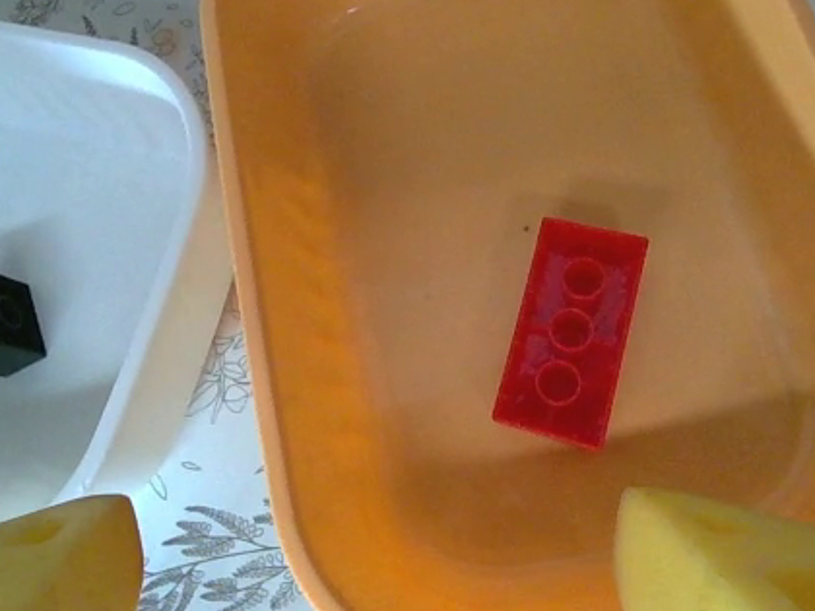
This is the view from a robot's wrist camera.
Question: How big is the sideways gap from the hand to the orange tray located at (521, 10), and which way, in centimeters? No need to be exact.
Answer: Around 6 cm to the right.

Question: How much further along its pointing direction must the tool tip go to reach the level of the orange tray, in centimeters? No need to be exact.
Answer: 22 cm from the fingertips.

Question: Given the wrist camera frame, should the end effector be moved up or down to point directly at the orange tray?
Answer: Nudge it up.

